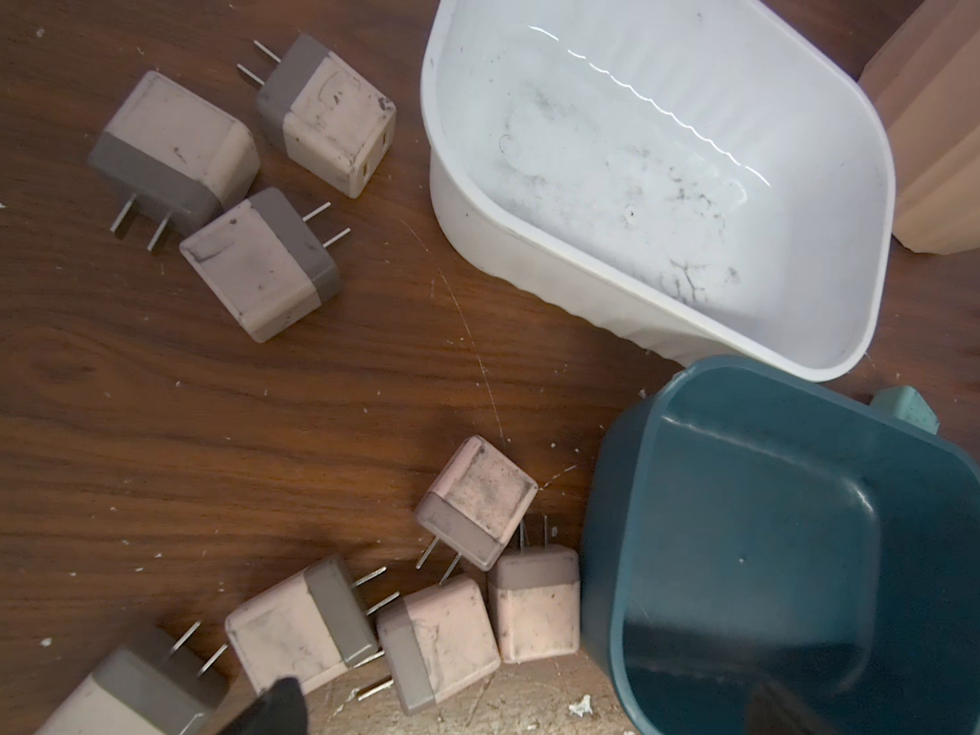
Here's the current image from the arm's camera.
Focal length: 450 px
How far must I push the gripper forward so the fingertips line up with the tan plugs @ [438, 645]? 67 mm in the pointing direction.
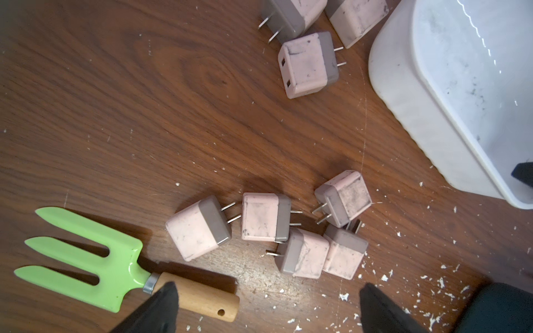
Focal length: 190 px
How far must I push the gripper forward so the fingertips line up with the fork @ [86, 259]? 52 mm in the pointing direction.
